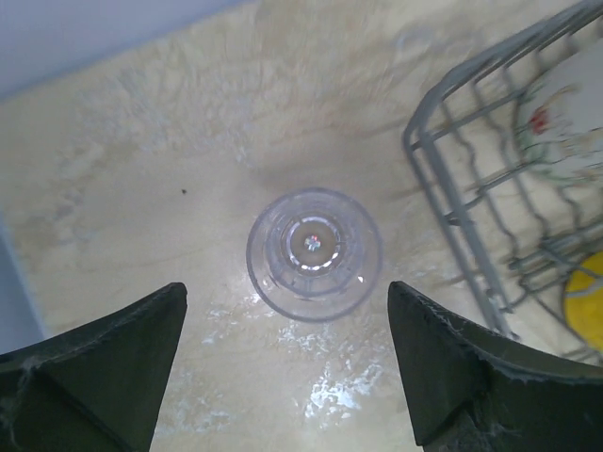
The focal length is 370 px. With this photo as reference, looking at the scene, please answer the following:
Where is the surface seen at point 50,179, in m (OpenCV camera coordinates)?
(-0.223, -0.043, 0.316)

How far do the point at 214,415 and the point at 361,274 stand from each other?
0.181 meters

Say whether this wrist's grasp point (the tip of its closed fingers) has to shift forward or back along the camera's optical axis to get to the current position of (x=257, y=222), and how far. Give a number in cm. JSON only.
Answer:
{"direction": "forward", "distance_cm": 16.7}

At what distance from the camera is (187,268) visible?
1.041ft

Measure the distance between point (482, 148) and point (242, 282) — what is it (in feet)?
0.768

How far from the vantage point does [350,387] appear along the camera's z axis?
0.321 meters

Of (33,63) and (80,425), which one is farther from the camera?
(33,63)

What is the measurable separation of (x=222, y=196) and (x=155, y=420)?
0.712 feet

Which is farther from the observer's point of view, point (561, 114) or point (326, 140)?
point (326, 140)

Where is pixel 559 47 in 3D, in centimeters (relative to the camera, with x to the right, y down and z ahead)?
(21.1, -15.1, 30.1)

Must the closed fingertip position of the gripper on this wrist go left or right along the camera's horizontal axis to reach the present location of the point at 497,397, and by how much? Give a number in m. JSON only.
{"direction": "right", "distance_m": 0.043}

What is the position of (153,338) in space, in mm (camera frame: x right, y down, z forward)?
(-48, 35, 115)

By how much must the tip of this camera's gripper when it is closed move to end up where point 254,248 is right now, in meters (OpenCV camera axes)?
(-0.036, -0.008, 0.168)

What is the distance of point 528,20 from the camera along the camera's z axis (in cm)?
30.3

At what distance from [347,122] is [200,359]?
24.1cm

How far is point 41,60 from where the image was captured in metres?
0.288

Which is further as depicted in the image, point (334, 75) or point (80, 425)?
point (334, 75)

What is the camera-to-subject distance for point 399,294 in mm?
131

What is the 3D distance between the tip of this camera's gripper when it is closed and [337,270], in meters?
0.172

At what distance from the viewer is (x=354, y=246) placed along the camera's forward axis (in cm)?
31.5

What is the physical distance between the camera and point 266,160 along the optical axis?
312 mm

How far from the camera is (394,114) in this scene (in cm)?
30.8

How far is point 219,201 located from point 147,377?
21.6cm

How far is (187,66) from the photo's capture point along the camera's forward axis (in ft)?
1.016

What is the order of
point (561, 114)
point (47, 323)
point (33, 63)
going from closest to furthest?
point (561, 114) < point (33, 63) < point (47, 323)

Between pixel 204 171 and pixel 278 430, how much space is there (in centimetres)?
23.7

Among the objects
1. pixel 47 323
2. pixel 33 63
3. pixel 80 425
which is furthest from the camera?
pixel 47 323
